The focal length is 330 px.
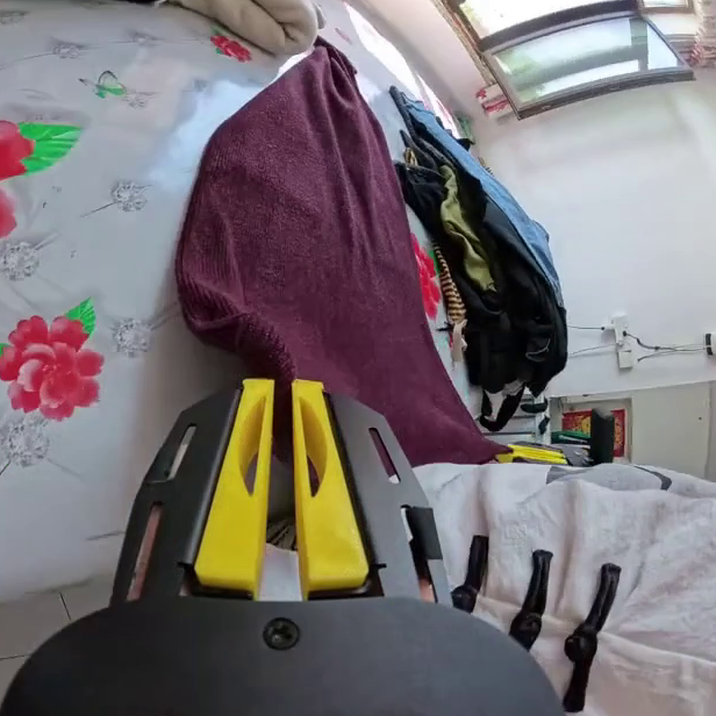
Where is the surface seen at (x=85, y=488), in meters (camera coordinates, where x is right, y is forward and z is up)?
(-0.168, 0.145, -0.082)

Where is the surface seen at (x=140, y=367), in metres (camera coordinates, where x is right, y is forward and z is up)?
(-0.152, 0.195, -0.005)

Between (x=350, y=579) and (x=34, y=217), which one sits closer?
(x=350, y=579)

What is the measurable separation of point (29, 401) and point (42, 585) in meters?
0.122

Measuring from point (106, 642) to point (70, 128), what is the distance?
334 mm

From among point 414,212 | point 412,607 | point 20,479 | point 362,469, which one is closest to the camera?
point 412,607

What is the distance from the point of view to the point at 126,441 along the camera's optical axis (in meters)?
0.175

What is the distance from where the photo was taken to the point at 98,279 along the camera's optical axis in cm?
17.8

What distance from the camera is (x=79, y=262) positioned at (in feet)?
0.549

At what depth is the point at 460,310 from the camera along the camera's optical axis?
70.0cm

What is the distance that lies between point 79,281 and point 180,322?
84 mm

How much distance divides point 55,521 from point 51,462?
0.039 metres

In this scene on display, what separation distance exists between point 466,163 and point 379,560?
3.341ft

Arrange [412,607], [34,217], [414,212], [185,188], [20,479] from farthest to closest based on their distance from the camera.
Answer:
[414,212], [185,188], [34,217], [20,479], [412,607]

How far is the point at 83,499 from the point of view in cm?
14.2

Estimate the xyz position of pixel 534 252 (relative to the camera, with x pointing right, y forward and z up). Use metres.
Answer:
(0.458, 0.767, 0.268)

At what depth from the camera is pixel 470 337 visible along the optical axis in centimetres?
71.5

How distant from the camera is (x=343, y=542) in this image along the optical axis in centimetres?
6.6

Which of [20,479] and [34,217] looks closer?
[20,479]

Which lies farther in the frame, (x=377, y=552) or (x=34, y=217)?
(x=34, y=217)

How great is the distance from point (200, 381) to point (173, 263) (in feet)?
0.331

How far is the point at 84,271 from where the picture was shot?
0.557 feet

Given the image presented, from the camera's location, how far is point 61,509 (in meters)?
0.128
